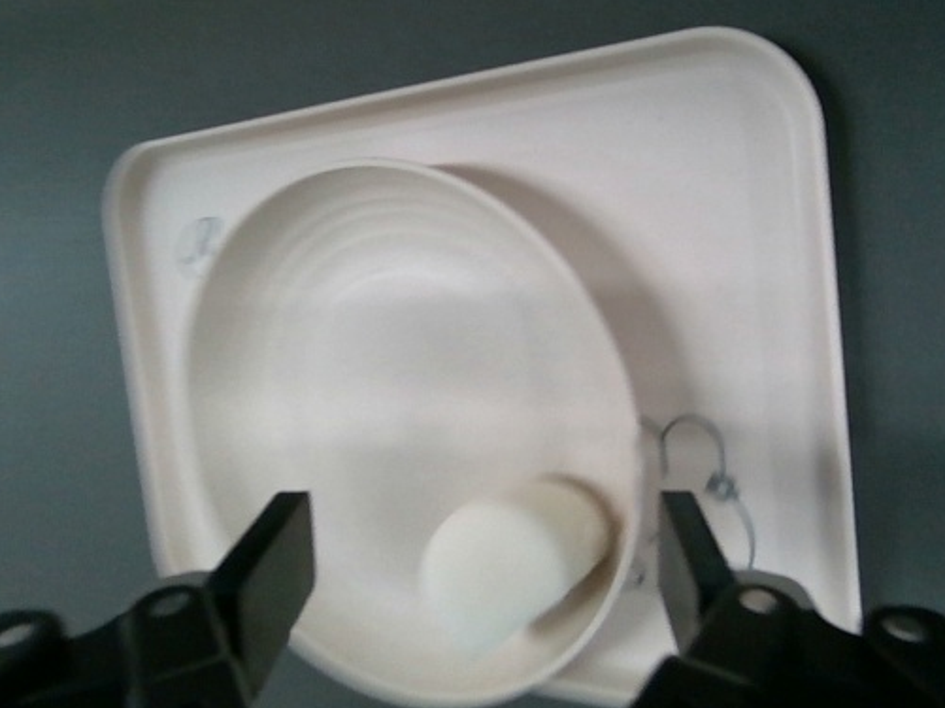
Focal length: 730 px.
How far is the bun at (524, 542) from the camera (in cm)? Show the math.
True size ~ 6.5 cm
Edge pixels: (438, 612), (589, 491)
Size in the image = sqrt((589 - 438)**2 + (612 - 491)**2) = 193 px
Distance = focal length * true size / size in the image = 730 * 6.5 / 193 = 24.6 cm
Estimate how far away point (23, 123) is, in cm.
36.5
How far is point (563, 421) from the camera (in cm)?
25.7
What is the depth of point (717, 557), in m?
0.125
